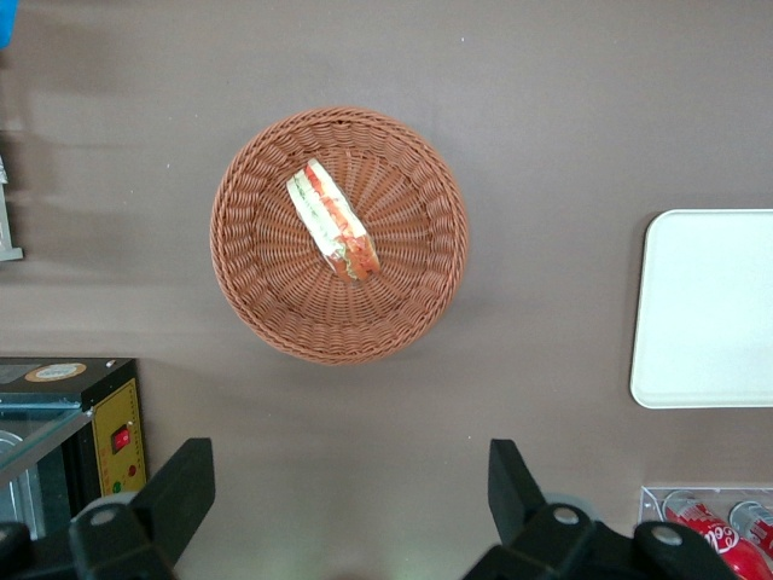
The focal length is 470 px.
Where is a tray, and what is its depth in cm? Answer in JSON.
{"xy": [713, 309], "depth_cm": 61.0}
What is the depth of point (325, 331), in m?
0.59
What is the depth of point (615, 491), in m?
0.66
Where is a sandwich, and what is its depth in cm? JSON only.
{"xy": [333, 224], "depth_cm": 47.0}
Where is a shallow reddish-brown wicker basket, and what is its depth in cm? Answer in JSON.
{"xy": [260, 302], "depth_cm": 56.9}
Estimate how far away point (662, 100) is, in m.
0.56
